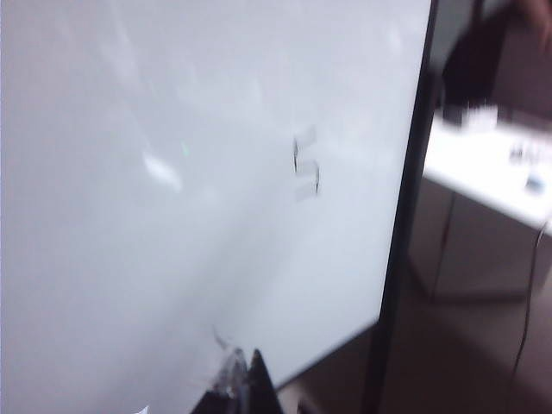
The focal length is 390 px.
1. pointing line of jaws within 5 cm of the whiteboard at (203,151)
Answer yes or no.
No
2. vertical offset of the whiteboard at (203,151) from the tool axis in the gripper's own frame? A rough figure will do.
3 in down
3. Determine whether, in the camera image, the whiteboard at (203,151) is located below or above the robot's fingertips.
Above
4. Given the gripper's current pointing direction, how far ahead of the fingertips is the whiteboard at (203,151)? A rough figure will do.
13 in
